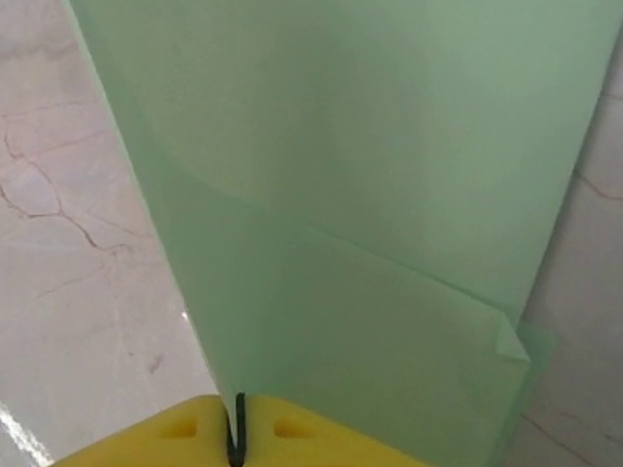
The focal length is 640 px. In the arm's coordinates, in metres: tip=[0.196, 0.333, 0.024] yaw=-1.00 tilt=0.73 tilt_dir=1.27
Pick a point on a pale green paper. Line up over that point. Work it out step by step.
Pale green paper: pixel (350, 8)
Spot straight below the gripper: (279, 411)
Gap right in the image ≈ 0.014 m
Gap up in the image ≈ 0.063 m
Image right, in the arm's axes = (cos(yaw), sin(yaw)) = (cos(-1.00), sin(-1.00)) = (0.540, -0.841)
Image up, in the arm's axes = (-sin(yaw), cos(yaw)) = (0.841, 0.540)
Move = gap right × image right + gap up × image up = 0.014 × (0.540, -0.841) + 0.063 × (0.841, 0.540) = (0.061, 0.022) m
Goal = tip + move = (0.196, 0.333) + (0.061, 0.022) = (0.257, 0.355) m
Length of the move = √(0.061² + 0.022²) = 0.065 m
Already lined up (within 0.02 m)? 0.065 ≥ 0.02, so no
